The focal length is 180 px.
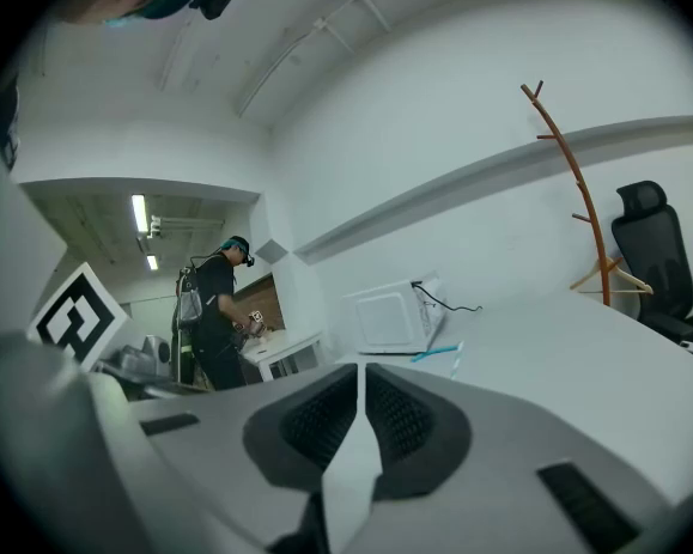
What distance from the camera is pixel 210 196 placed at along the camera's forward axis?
4.522 feet

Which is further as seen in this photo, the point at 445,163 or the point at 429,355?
the point at 445,163

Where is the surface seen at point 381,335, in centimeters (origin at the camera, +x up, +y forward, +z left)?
(-20.8, 61.3, -12.1)

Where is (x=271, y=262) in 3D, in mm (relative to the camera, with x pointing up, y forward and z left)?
(148, 1813, 786)

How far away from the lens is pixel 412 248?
3.551ft

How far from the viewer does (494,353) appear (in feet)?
1.260

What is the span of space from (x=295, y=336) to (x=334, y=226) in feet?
3.013

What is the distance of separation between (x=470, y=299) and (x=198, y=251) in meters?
5.994

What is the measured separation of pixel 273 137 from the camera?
67.68 inches

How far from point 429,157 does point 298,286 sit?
1.384m

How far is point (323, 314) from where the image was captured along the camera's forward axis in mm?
1671

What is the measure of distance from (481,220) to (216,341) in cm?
172.1

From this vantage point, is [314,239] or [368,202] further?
[314,239]

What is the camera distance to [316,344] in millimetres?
1406

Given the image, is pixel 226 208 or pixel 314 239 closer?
pixel 314 239

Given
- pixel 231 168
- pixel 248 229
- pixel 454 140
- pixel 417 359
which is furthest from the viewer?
pixel 248 229

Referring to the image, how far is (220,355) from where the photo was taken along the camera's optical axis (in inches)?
39.12

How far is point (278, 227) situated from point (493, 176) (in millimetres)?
1649

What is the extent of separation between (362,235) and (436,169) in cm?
67.5

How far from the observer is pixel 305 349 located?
1675 millimetres

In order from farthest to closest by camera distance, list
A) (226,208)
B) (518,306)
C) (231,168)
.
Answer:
(226,208), (231,168), (518,306)

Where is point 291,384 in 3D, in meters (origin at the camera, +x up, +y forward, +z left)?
(-0.051, 0.077, 0.026)

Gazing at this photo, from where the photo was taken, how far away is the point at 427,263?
1028mm
